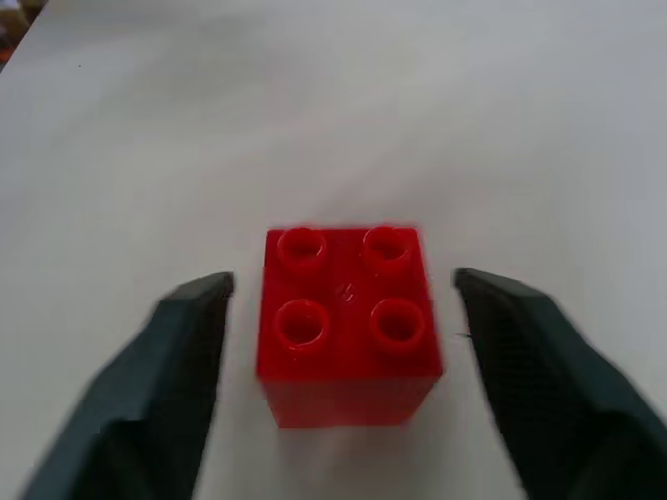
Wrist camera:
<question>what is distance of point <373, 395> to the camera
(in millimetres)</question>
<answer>I'd estimate 82 mm.</answer>
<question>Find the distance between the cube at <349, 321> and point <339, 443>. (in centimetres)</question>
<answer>I'd say 3.5 cm.</answer>
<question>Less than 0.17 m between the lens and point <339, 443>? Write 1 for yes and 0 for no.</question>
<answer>1</answer>
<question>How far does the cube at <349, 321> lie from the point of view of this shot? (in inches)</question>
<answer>Its depth is about 3.2 in.</answer>
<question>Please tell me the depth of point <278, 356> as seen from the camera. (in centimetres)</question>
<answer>About 7.5 cm.</answer>
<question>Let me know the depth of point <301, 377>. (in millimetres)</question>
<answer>The depth is 74 mm.</answer>
